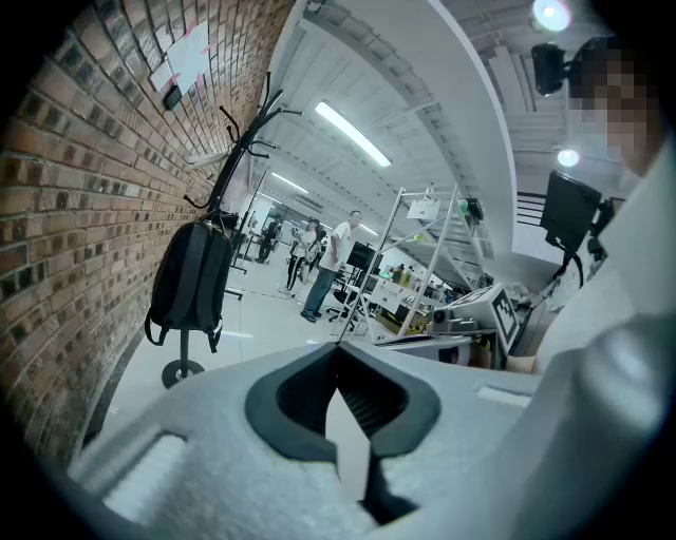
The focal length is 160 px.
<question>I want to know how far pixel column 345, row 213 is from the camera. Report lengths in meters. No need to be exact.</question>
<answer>around 4.74 m</answer>
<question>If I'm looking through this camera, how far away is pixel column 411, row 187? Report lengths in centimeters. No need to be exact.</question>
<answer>around 277 cm</answer>
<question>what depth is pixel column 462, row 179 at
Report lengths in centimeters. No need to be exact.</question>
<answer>around 186 cm</answer>
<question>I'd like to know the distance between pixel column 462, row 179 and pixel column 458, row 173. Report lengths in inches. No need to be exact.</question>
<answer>around 6 in</answer>
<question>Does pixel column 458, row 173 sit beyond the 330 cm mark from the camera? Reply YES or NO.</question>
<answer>NO</answer>
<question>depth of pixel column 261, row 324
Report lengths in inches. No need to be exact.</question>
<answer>around 68 in</answer>
